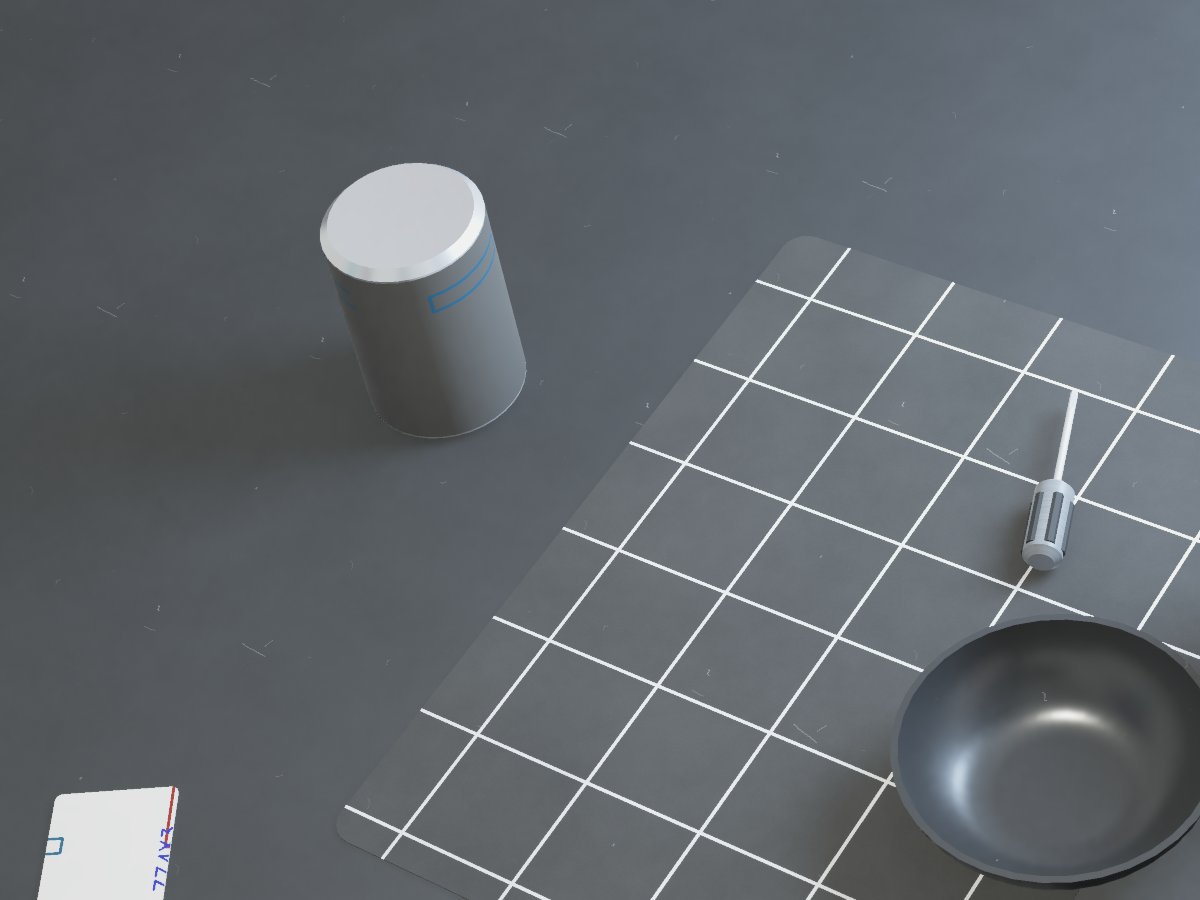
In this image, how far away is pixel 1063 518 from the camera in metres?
1.34

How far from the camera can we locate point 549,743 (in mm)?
1320

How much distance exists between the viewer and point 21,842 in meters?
1.33

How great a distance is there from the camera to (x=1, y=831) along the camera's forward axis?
1336 mm

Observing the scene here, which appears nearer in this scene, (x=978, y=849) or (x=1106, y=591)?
(x=978, y=849)

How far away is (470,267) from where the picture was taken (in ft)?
4.53

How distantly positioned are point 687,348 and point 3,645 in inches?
13.28

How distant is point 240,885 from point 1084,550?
0.38 meters

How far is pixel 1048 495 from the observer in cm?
134.2

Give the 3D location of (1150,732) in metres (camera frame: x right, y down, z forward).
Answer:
(0.220, 0.113, 1.264)

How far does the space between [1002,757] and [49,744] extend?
409 mm

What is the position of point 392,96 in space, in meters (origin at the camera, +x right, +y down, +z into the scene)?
(-0.106, -0.180, 1.610)

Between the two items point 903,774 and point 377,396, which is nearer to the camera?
point 903,774

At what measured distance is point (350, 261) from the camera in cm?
137.3

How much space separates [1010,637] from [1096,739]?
0.05 metres

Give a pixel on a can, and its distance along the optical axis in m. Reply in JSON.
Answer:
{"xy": [424, 299], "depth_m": 1.375}

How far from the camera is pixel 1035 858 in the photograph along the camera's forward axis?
4.064 feet

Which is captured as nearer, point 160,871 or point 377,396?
point 160,871
